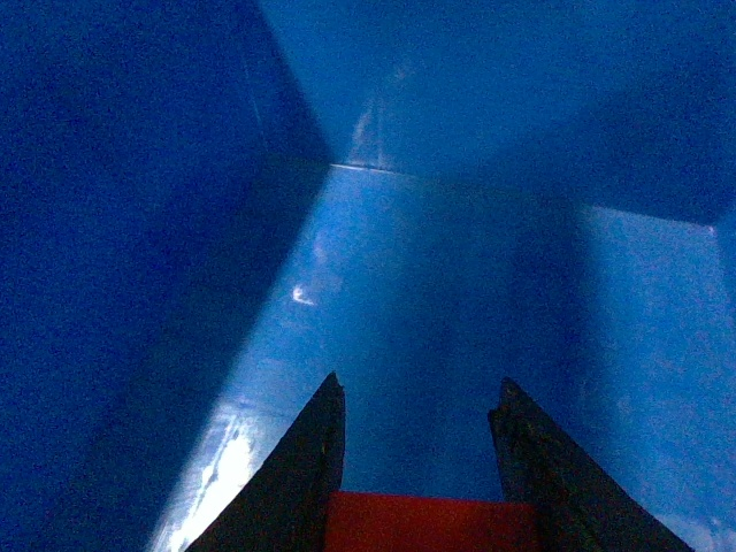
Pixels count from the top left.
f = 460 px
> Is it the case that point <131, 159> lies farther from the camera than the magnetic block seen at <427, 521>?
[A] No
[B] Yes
B
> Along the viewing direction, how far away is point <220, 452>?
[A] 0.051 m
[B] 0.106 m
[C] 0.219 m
C
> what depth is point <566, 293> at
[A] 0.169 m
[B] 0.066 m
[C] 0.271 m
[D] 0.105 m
C
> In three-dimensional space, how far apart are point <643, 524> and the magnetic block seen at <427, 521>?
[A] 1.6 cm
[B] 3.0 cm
B
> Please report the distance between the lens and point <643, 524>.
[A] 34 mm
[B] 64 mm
B
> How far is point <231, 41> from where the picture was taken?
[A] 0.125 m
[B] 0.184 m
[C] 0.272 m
C
